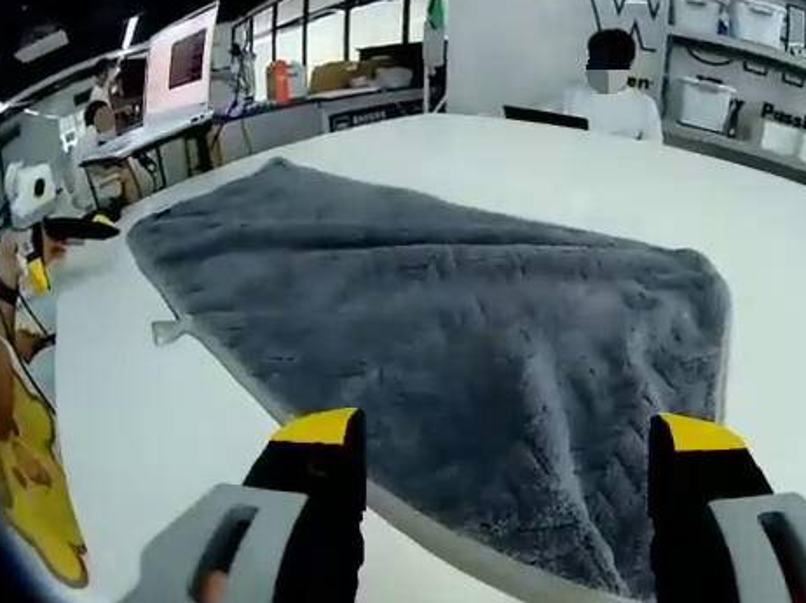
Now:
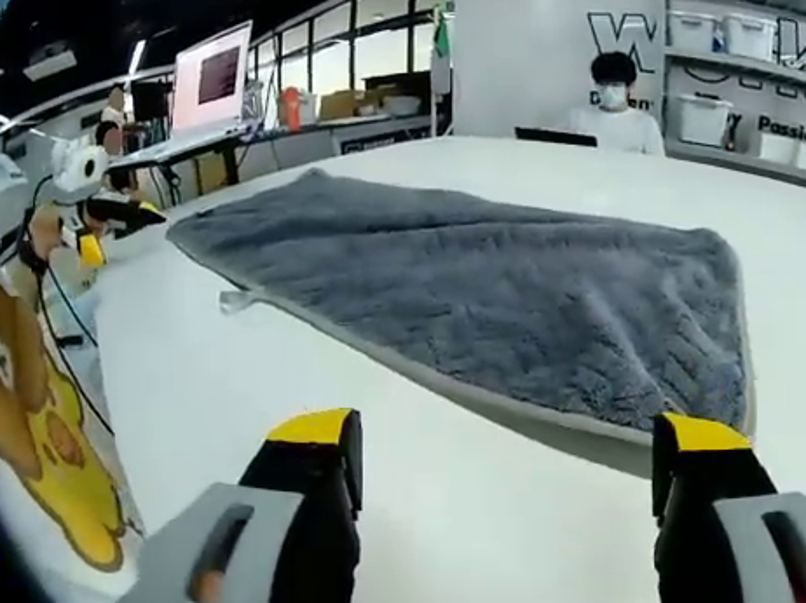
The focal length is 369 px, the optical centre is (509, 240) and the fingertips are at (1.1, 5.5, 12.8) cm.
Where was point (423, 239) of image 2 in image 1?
[357, 263]
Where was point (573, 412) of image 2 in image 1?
[469, 538]
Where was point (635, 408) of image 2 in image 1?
[543, 547]
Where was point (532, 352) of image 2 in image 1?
[446, 443]
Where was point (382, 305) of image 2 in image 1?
[294, 358]
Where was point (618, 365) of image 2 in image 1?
[535, 482]
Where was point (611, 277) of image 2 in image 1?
[569, 324]
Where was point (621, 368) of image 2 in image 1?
[538, 488]
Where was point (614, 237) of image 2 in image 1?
[582, 265]
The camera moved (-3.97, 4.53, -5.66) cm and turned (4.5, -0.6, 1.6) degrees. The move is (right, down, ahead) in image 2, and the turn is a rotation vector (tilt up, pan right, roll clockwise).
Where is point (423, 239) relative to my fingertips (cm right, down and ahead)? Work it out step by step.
In image 1: (357, 263)
Lens distortion: too large to triangulate
Depth: about 33.7 cm
Right of the camera: about -8.1 cm
Down from the camera: about -0.1 cm
Offset = (right, down, depth) - fingertips = (-8.1, -0.1, 33.7) - (1.1, 5.5, 12.8) = (-9.2, -5.6, 20.9) cm
Between the fingers? no
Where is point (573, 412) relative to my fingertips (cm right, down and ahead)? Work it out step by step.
In image 1: (469, 538)
Lens distortion: too large to triangulate
Depth: about 16.0 cm
Right of the camera: about 3.0 cm
Down from the camera: about 8.1 cm
Offset = (right, down, depth) - fingertips = (3.0, 8.1, 16.0) - (1.1, 5.5, 12.8) = (1.9, 2.6, 3.2) cm
Between the fingers? no
